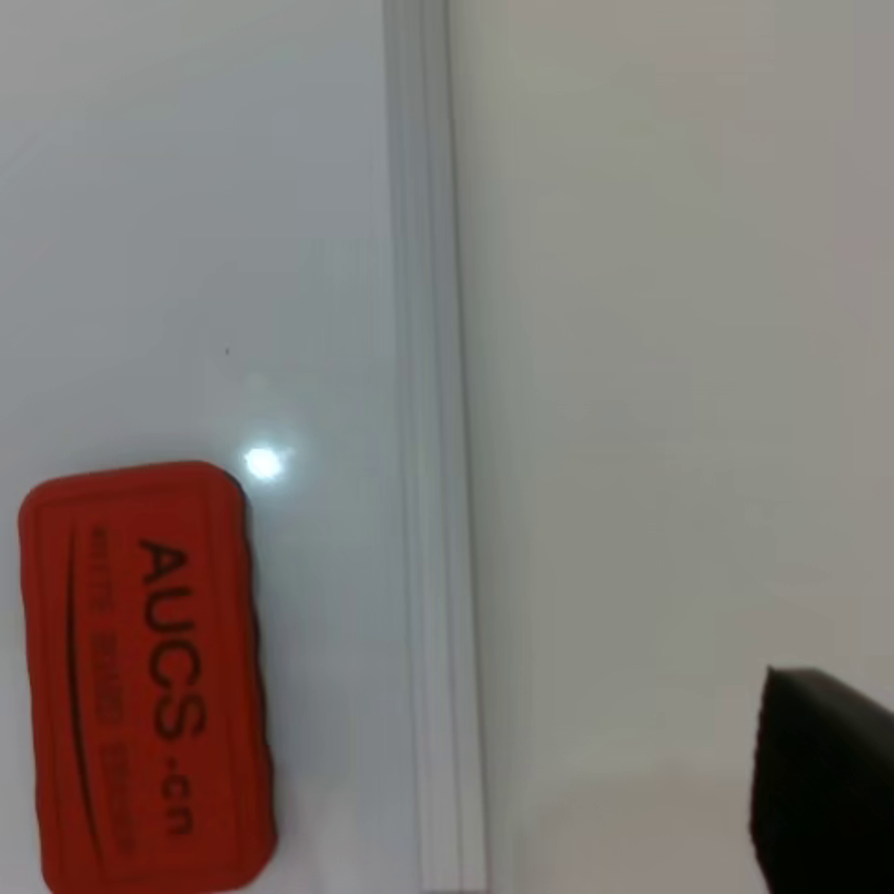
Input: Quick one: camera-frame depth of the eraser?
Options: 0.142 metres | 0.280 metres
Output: 0.280 metres
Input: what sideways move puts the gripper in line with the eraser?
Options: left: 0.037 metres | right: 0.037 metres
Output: left: 0.037 metres
